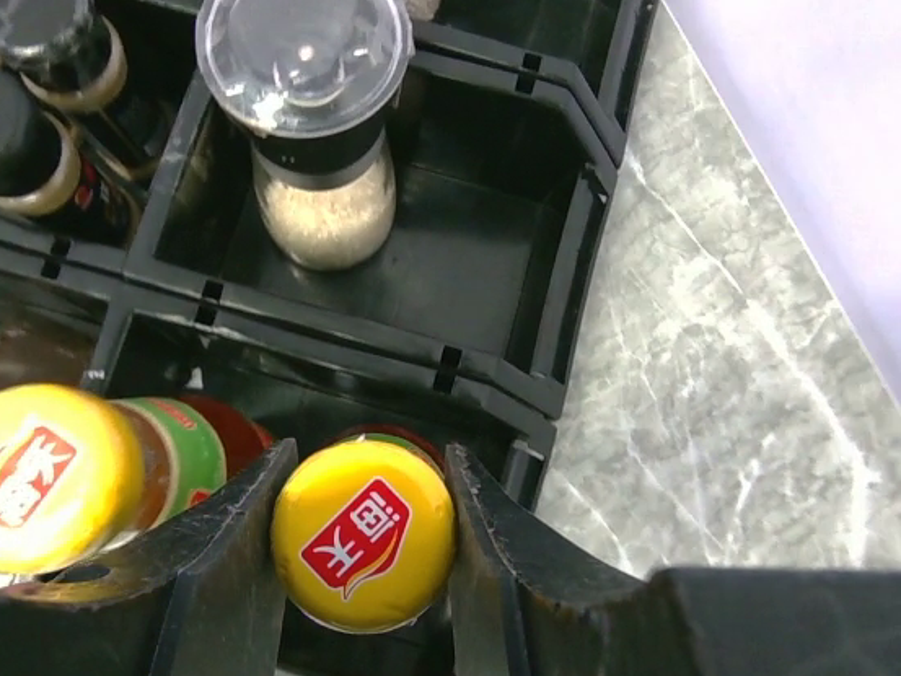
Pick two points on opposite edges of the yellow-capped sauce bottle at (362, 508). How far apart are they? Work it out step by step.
Real size ≈ 3.3 cm
Endpoints: (362, 437), (362, 632)
Size in the image = 632 - 437 = 195 px
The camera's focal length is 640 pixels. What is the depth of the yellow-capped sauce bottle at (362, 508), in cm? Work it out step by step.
Depth = focal length * real size / size in the image = 640 * 3.3 / 195 = 10.8 cm
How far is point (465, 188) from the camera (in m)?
0.323
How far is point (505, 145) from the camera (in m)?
0.282
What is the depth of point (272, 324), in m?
0.231
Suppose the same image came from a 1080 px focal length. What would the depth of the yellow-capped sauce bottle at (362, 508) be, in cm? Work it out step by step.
Depth = focal length * real size / size in the image = 1080 * 3.3 / 195 = 18.3 cm
